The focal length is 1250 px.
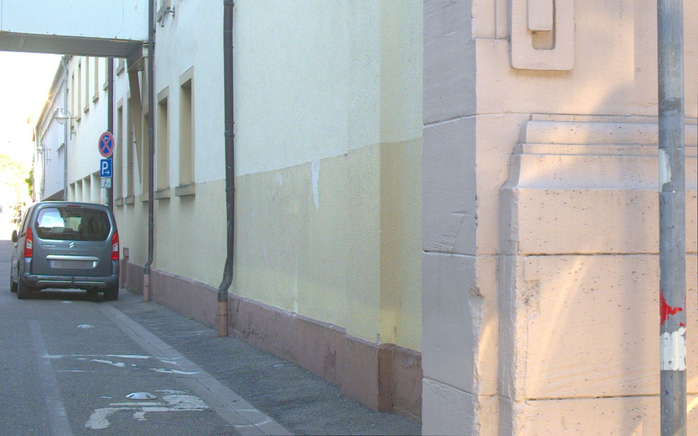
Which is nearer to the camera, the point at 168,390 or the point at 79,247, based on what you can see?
the point at 168,390

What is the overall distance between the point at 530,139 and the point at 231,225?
11820 mm

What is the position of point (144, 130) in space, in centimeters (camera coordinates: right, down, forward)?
(-424, -173, 2608)

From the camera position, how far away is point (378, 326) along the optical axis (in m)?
8.17

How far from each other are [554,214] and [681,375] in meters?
0.48

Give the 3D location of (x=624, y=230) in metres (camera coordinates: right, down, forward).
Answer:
(0.67, 0.04, 3.02)

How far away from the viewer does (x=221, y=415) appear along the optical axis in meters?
8.70

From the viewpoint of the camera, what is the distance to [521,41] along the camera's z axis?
10.0ft

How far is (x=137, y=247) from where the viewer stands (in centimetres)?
2678

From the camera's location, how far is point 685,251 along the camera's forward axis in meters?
3.07

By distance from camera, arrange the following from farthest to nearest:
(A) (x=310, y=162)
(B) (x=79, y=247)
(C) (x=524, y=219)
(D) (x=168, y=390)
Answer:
1. (B) (x=79, y=247)
2. (A) (x=310, y=162)
3. (D) (x=168, y=390)
4. (C) (x=524, y=219)

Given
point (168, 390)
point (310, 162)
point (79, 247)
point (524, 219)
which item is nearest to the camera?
point (524, 219)

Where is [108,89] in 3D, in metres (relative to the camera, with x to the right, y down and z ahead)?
(-6.65, -3.46, 34.83)

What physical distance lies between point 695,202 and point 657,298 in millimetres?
266

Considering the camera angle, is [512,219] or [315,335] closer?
[512,219]

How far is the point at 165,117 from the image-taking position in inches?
840

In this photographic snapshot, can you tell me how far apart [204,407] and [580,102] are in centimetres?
629

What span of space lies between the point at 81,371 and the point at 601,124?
8461 millimetres

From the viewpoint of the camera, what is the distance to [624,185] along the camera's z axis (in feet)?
10.1

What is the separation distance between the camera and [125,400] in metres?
9.13

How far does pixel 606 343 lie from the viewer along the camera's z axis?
3003 millimetres

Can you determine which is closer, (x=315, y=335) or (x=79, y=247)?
(x=315, y=335)

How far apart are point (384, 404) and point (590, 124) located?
5108mm
